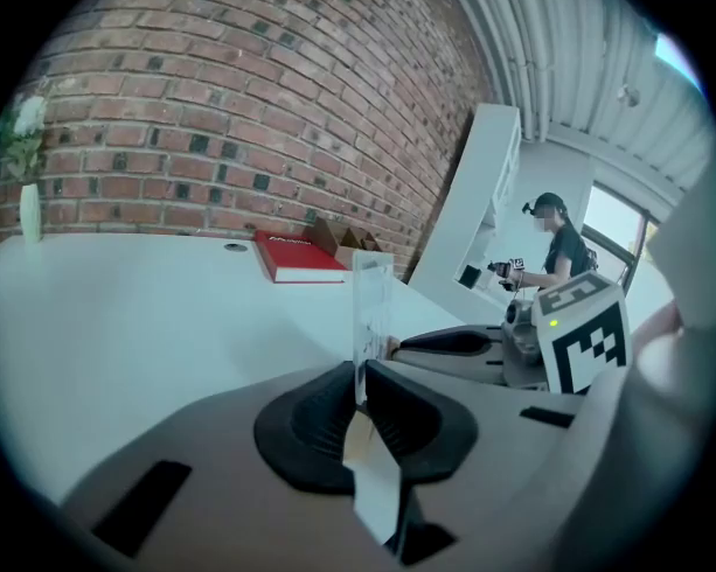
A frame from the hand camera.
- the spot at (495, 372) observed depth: 10.1 cm.
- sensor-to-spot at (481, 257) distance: 143.5 cm.
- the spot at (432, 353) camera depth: 14.3 cm.
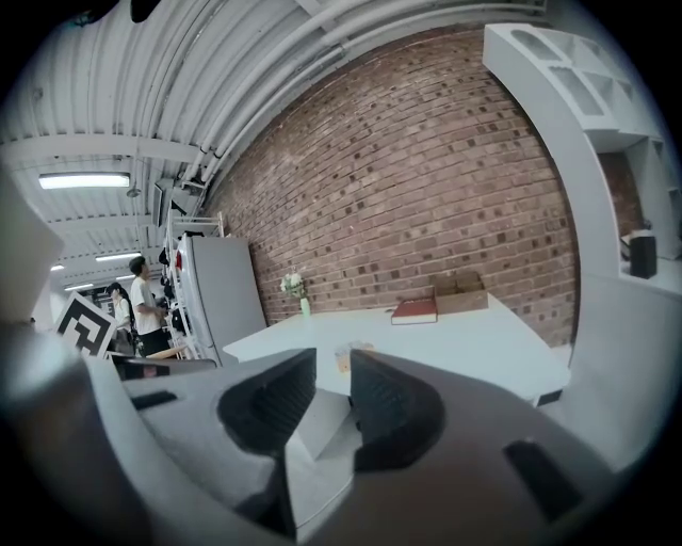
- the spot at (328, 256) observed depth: 99.7 cm.
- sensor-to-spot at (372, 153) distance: 75.6 cm.
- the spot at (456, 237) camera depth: 62.1 cm.
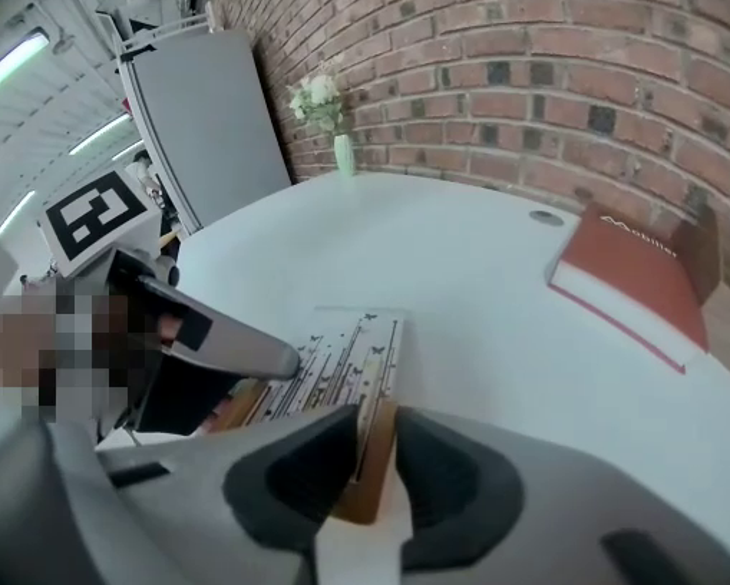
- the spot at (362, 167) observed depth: 66.7 cm.
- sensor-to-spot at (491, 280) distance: 20.1 cm.
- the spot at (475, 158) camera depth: 37.7 cm.
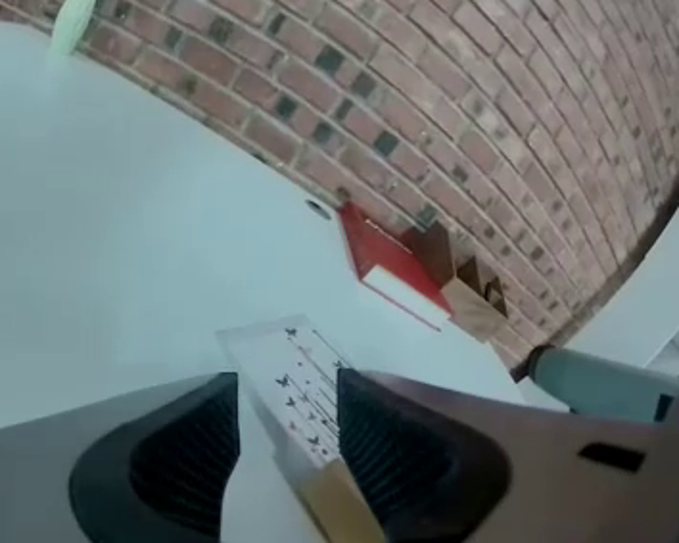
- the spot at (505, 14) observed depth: 41.2 cm.
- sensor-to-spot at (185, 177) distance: 26.7 cm.
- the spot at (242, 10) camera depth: 35.5 cm.
